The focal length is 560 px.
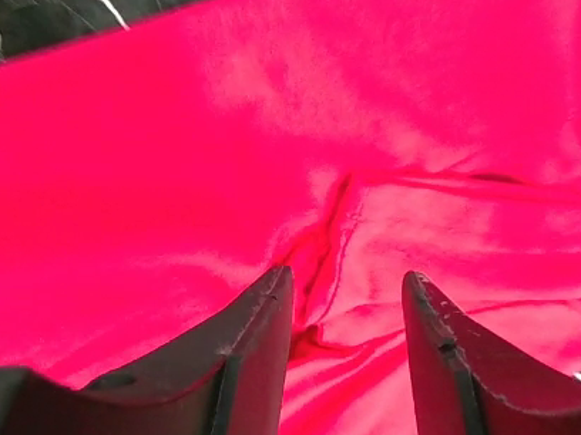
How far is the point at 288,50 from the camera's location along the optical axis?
183 mm

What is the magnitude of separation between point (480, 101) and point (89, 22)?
0.461ft

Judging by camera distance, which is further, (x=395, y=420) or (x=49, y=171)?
(x=395, y=420)

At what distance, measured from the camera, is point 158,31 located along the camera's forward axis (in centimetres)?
17.0

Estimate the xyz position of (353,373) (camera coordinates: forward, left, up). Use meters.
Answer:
(0.226, -0.026, -0.064)

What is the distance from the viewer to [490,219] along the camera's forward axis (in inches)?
8.65

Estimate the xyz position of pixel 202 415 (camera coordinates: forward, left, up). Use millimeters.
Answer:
(67, 10, -24)

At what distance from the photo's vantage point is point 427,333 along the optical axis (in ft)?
0.336

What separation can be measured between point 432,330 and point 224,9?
0.122 meters

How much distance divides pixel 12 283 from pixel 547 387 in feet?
0.503

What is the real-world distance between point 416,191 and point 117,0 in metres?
0.118

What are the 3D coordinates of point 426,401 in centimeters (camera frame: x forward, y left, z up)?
(10.4, -2.6, -3.5)

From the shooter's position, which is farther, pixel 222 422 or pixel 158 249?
pixel 158 249

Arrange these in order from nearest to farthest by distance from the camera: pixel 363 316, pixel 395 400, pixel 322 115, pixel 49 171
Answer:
pixel 49 171
pixel 322 115
pixel 363 316
pixel 395 400

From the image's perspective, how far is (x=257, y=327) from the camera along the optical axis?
102 millimetres

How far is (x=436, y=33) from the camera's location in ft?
0.653

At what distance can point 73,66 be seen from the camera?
0.165 m

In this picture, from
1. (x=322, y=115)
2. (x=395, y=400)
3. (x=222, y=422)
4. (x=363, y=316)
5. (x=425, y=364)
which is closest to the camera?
(x=222, y=422)

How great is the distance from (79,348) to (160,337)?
0.081 ft

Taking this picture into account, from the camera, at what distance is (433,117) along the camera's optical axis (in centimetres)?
20.7

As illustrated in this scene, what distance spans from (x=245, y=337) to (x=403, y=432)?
178 mm

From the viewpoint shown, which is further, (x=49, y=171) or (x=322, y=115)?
(x=322, y=115)

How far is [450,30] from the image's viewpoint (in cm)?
20.1
